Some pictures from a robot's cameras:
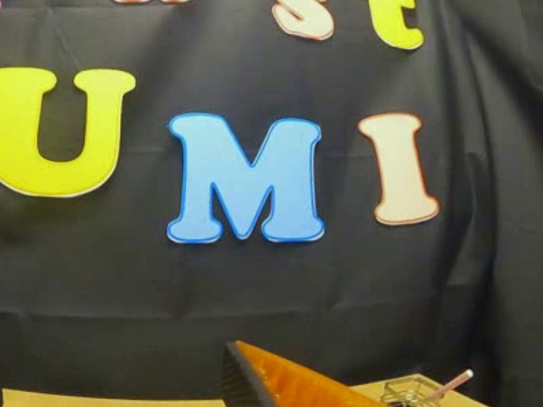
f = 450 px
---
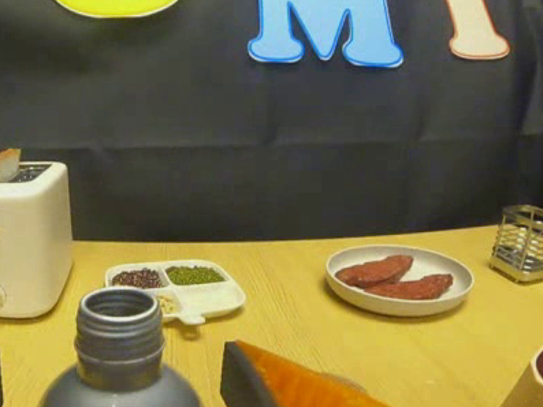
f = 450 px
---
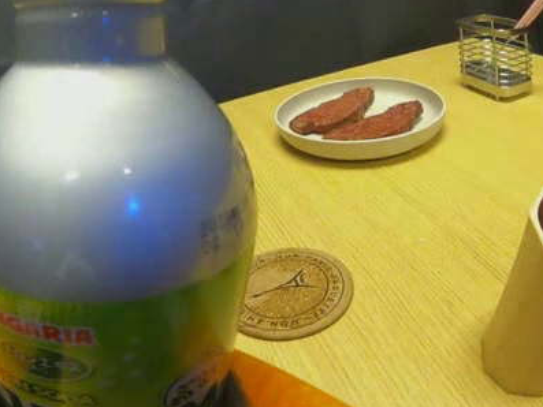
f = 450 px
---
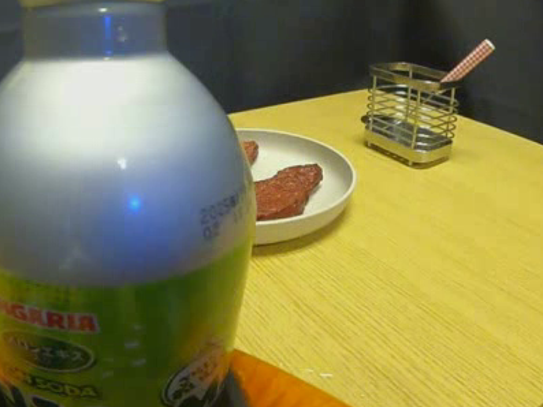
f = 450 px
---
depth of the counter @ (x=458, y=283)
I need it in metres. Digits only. 0.286
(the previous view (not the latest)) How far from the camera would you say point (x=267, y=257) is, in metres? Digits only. 0.345
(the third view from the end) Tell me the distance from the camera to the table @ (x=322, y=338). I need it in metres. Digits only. 0.433
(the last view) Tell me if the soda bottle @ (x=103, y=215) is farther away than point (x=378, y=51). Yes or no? no
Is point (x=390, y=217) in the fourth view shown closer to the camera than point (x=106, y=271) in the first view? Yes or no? yes
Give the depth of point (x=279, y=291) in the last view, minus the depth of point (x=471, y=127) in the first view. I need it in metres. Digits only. -0.820
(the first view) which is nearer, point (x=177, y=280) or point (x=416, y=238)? point (x=177, y=280)
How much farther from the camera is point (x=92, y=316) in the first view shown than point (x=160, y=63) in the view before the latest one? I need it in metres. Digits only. 0.676
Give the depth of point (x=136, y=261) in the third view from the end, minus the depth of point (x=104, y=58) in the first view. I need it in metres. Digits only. -0.249
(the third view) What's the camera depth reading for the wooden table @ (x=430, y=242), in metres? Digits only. 0.334
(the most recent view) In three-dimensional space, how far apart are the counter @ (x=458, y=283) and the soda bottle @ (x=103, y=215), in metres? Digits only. 0.277
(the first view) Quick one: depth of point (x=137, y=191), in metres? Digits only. 0.825
